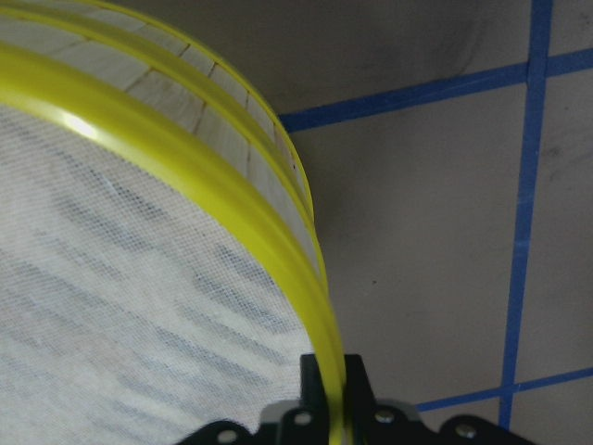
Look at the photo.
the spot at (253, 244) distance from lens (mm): 102
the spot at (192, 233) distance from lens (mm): 154
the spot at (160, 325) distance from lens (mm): 176
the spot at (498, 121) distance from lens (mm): 219
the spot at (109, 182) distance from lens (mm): 145
